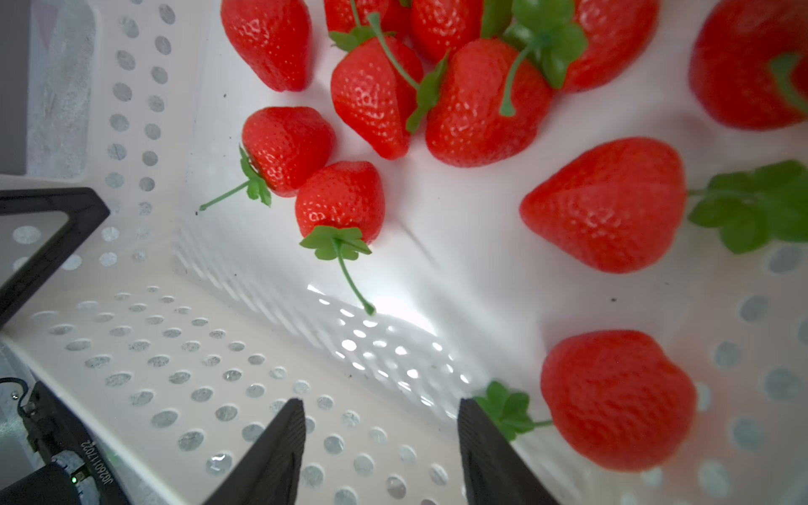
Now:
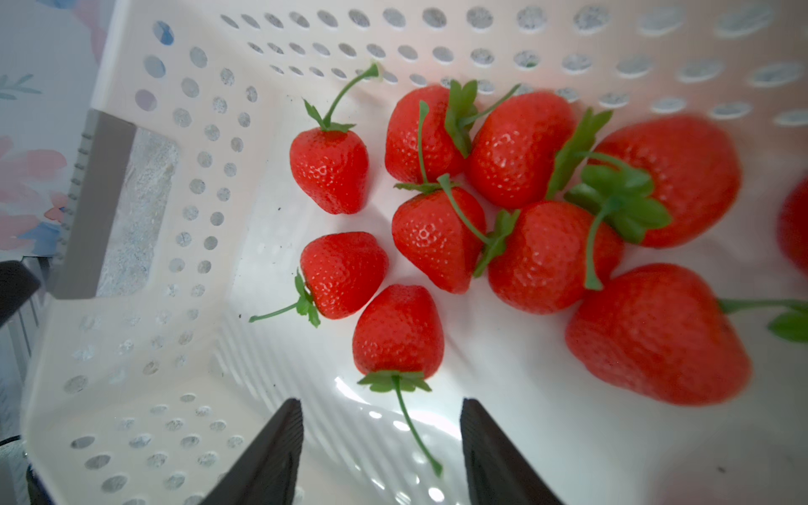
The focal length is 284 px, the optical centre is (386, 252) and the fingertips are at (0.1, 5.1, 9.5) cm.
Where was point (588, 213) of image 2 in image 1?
[514, 49]
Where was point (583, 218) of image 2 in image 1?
[509, 53]
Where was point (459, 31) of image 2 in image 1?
out of view
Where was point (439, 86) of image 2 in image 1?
out of view
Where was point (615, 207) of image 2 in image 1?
[542, 43]
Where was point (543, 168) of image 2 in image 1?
[476, 5]
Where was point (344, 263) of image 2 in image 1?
[285, 127]
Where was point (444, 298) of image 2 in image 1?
[388, 170]
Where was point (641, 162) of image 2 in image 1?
out of view
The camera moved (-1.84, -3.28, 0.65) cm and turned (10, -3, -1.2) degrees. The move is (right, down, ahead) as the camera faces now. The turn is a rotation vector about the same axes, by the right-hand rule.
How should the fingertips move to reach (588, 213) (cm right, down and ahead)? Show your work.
Same point in image 1: (514, 49)
Lens distortion: small, but non-square pixels can throw off triangulation
Depth by eye ≈ 9.7 cm
Right of the camera = (x - centre x) * depth / focal length = (588 - 386) * 9.7 / 284 = 6.9 cm
Down from the camera = (y - centre y) * depth / focal length = (213 - 252) * 9.7 / 284 = -1.3 cm
Offset = (right, down, depth) - fingertips = (6.9, -1.3, 9.7) - (0.1, 5.1, 9.5) = (6.8, -6.4, 0.2) cm
Is that point where the fingertips would close? no
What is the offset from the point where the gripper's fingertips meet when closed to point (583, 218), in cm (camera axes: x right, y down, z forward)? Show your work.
Same point in image 1: (509, 53)
Lens distortion: small, but non-square pixels can throw off triangulation
Depth by eye ≈ 9.4 cm
Right of the camera = (x - centre x) * depth / focal length = (583 - 386) * 9.4 / 284 = 6.5 cm
Down from the camera = (y - centre y) * depth / focal length = (218 - 252) * 9.4 / 284 = -1.1 cm
Offset = (right, down, depth) - fingertips = (6.5, -1.1, 9.4) - (0.1, 5.1, 9.5) = (6.4, -6.2, -0.1) cm
Is that point where the fingertips would close? no
